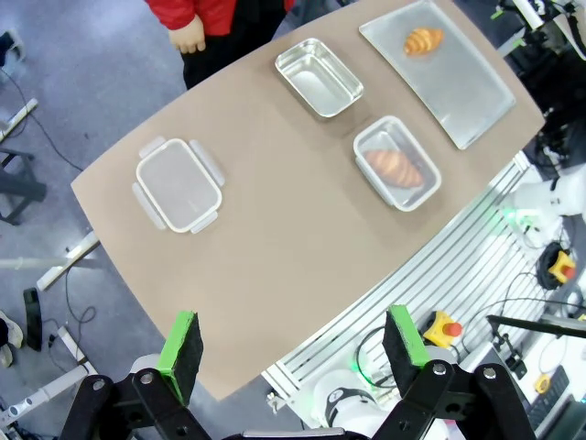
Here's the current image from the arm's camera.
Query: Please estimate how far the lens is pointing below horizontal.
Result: 82°
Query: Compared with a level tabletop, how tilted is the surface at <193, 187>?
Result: 1°
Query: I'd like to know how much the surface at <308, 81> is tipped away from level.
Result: 3°
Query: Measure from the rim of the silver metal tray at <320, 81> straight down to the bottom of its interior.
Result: 5 cm
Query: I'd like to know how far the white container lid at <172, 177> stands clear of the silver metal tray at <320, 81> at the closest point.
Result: 24 cm
